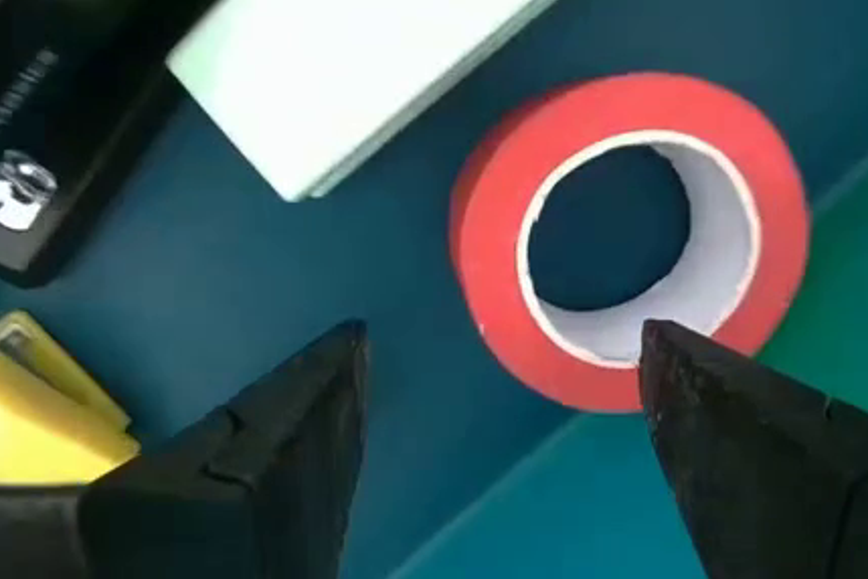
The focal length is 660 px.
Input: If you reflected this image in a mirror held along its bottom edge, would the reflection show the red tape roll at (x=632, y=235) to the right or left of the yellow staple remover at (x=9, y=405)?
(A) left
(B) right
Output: B
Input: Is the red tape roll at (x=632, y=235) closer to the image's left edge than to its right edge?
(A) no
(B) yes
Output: A
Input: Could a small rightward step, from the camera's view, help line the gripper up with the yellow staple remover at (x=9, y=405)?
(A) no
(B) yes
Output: A
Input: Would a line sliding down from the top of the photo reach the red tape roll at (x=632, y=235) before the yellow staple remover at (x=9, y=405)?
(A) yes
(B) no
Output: A
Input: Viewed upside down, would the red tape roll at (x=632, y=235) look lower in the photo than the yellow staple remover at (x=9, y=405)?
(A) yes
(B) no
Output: A
